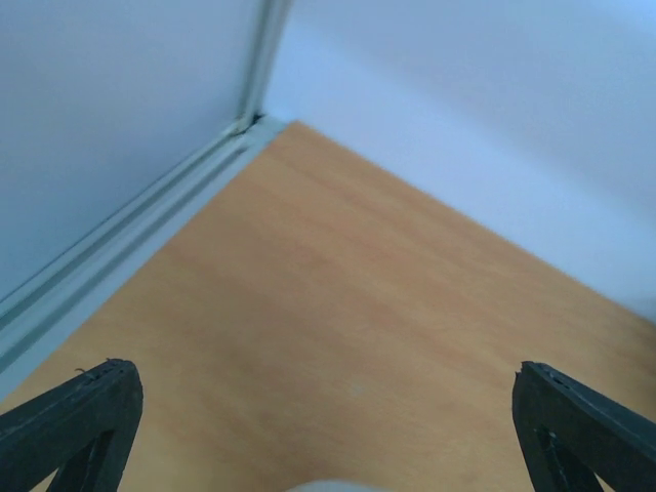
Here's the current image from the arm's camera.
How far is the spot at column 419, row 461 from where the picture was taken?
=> 30.4 centimetres
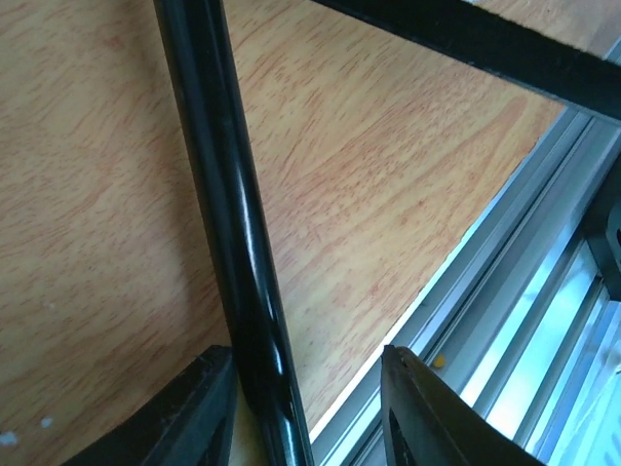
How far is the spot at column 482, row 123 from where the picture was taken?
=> 15.9 centimetres
